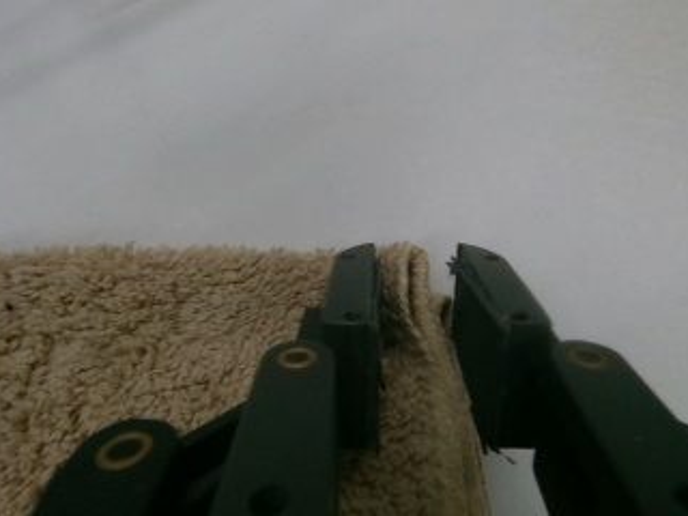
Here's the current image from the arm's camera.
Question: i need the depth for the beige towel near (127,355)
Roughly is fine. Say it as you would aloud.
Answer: Ten centimetres.

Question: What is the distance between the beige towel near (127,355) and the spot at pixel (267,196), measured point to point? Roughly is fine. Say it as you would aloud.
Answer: Six centimetres.

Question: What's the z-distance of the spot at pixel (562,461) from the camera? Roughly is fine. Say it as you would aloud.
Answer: Six centimetres.

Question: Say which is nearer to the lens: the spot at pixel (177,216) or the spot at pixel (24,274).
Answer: The spot at pixel (24,274).

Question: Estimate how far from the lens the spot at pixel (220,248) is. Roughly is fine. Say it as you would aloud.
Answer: Eleven centimetres.

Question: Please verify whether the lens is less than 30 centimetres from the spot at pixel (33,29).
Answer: Yep.

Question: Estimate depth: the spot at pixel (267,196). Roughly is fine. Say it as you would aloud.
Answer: Thirteen centimetres.

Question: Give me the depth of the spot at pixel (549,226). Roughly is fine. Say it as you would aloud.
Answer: Twelve centimetres.

